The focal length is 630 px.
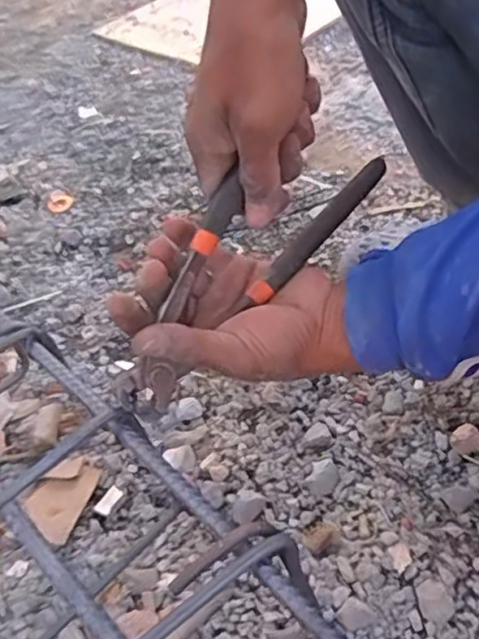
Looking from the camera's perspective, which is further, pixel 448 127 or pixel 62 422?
pixel 62 422

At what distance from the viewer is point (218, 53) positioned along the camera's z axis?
33.0 cm

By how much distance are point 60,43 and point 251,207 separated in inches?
44.31

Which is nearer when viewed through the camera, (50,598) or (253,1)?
(253,1)

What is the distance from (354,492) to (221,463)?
124 mm

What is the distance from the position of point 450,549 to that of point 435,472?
6.6 cm

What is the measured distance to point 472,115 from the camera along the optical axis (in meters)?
0.469

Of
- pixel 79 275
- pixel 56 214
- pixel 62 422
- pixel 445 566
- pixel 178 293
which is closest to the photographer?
pixel 178 293

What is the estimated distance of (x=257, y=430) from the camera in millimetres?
585

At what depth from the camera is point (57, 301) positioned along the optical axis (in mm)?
765

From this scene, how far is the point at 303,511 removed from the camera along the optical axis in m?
0.521

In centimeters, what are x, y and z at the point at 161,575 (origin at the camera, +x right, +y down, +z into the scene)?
(-6.2, 20.7, 49.9)

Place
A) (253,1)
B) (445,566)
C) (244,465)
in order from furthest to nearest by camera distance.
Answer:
(244,465), (445,566), (253,1)

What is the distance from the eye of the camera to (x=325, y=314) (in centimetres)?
37.6

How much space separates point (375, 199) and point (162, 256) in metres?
0.494

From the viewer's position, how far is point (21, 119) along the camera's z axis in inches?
43.71

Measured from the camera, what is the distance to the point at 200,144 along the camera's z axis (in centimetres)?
35.3

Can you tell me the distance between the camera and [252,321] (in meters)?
0.368

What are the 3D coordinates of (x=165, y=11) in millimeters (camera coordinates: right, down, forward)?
(-139, -601, 1325)

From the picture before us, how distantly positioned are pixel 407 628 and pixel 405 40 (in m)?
0.408

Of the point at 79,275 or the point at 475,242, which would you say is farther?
the point at 79,275

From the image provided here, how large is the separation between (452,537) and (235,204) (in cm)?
31.5

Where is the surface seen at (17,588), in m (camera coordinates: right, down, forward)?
(-0.178, 0.219, 0.513)
